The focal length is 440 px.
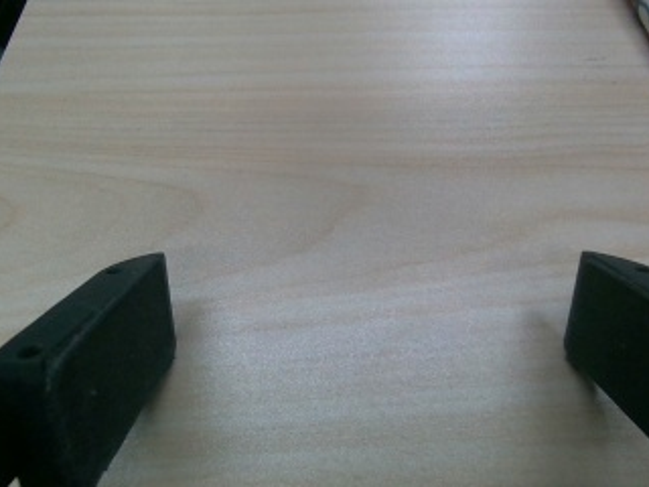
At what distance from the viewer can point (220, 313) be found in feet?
0.33

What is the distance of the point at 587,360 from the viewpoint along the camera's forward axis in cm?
8.3

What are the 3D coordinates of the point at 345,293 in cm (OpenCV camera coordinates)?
(0.5, 1.2, 10.4)

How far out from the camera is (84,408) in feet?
0.20

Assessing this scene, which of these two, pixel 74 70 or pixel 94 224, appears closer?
pixel 94 224

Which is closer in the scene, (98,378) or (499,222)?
(98,378)

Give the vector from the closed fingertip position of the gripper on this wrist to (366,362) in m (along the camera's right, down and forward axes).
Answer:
(-0.001, 0.018, -0.018)

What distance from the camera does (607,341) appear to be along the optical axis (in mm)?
76

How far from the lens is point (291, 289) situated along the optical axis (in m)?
0.10

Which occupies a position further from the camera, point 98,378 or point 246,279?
point 246,279

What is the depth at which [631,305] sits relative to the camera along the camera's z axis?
0.231 feet

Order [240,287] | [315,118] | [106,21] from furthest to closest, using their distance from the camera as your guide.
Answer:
[106,21], [315,118], [240,287]

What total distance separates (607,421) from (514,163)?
6.8 cm

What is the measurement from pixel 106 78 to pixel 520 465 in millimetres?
153

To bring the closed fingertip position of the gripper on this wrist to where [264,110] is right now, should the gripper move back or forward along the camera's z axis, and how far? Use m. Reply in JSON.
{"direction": "forward", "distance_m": 0.018}

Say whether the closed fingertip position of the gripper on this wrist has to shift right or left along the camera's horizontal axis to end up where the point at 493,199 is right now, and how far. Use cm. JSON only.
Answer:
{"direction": "right", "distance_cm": 3.5}

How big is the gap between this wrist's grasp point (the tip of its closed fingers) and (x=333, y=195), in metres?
0.02

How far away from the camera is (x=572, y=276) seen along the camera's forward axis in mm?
106

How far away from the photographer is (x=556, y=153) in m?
0.12

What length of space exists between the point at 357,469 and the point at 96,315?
0.185ft

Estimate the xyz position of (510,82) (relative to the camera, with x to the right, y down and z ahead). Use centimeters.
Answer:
(5.8, -5.1, 13.8)

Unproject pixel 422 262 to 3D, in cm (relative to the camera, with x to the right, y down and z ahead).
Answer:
(2.4, 0.5, 10.8)

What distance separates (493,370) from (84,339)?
0.08 meters

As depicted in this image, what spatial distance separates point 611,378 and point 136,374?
8.1 cm

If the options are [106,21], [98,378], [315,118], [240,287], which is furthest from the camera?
[106,21]

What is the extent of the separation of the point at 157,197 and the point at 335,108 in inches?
2.27

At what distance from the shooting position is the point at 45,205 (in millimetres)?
115
